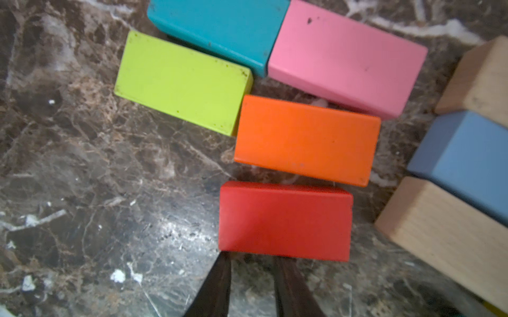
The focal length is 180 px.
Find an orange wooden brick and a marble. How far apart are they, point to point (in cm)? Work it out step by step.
Orange wooden brick: at (295, 138), depth ≈ 7.9 cm
Marble: at (113, 174), depth ≈ 10.4 cm
Offset across the image ≈ 10.2 cm
Depth offset = 10.4 - 7.9 = 2.5 cm
Distance = sqrt(offset across the image^2 + depth offset^2) = sqrt(10.2^2 + 2.5^2) = 10.5 cm
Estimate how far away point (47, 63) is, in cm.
10.4
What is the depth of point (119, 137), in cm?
10.2
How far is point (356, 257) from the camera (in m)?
0.094
